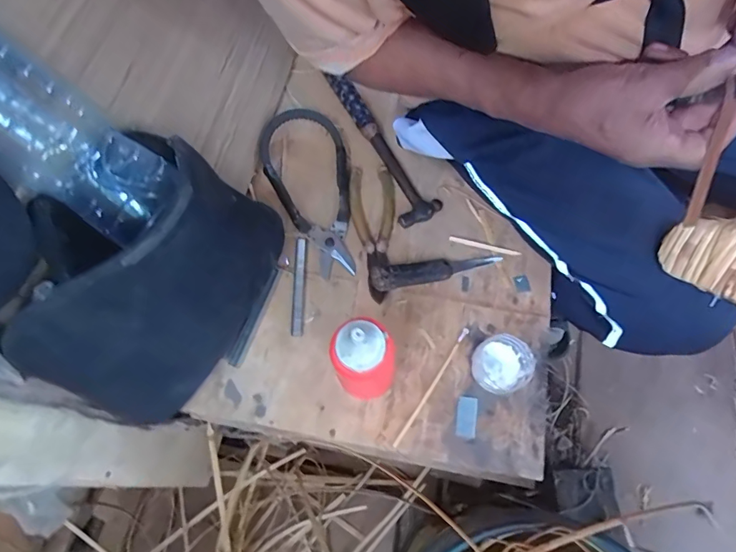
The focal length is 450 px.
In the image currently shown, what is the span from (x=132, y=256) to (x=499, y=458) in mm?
375

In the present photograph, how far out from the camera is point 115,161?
0.316 meters

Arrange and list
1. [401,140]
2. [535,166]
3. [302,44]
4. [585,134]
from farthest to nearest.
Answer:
1. [401,140]
2. [535,166]
3. [302,44]
4. [585,134]

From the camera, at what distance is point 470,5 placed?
10.41 inches

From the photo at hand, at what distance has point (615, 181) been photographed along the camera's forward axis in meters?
0.426

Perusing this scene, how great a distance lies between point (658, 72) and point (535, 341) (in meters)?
0.284

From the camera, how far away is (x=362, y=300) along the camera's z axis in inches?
19.44

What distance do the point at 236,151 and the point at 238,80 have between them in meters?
0.080

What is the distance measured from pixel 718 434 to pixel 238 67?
0.915 m

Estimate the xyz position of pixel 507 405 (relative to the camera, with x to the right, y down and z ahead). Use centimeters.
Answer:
(14.3, 13.3, 45.9)

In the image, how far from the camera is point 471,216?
1.744ft

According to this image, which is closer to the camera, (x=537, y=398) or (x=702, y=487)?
(x=537, y=398)

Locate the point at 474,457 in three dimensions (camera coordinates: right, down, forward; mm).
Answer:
(105, 179, 440)

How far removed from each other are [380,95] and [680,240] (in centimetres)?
38.8

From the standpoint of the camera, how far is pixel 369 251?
0.503 m

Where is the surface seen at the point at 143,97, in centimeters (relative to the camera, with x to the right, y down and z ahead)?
(-19.7, -15.7, 39.2)

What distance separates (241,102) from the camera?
51.7cm

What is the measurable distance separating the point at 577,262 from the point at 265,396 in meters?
0.347

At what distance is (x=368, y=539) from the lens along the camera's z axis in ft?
2.027

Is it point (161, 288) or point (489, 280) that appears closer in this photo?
point (161, 288)

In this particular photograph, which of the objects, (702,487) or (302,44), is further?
(702,487)

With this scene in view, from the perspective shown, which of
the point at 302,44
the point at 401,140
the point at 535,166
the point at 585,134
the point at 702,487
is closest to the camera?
the point at 585,134

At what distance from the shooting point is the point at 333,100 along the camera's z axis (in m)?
0.668
